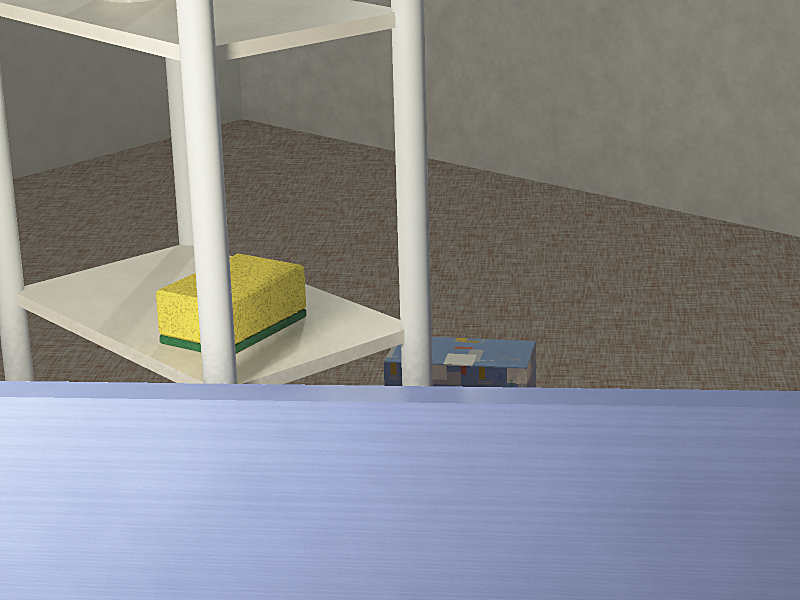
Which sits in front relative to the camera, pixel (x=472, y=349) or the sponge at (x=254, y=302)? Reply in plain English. The nearer one is the sponge at (x=254, y=302).
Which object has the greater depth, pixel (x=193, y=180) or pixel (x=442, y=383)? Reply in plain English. Pixel (x=442, y=383), by depth.
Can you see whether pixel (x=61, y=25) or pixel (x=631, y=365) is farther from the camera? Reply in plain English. It's pixel (x=631, y=365).
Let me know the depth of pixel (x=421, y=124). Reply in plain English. I'd say 1.136 meters.
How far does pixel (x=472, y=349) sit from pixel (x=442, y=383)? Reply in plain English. Roughly 0.047 meters.
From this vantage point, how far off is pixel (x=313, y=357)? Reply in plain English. Looks like 1.142 meters.
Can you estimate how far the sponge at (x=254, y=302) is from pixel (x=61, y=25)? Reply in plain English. approx 0.221 meters
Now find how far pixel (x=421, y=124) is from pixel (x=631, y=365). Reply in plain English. My estimate is 2.396 meters.
